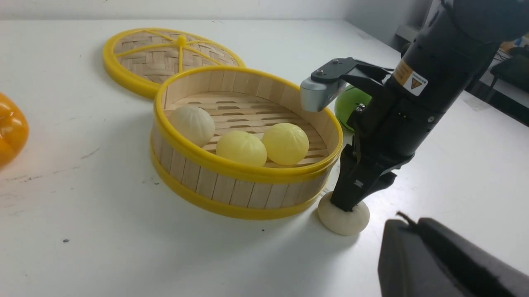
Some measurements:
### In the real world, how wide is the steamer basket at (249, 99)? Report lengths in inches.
7.5

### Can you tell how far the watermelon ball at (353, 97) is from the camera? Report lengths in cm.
54.7

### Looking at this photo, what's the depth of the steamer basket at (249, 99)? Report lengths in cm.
53.0

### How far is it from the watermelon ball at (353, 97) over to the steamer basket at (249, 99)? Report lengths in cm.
15.3

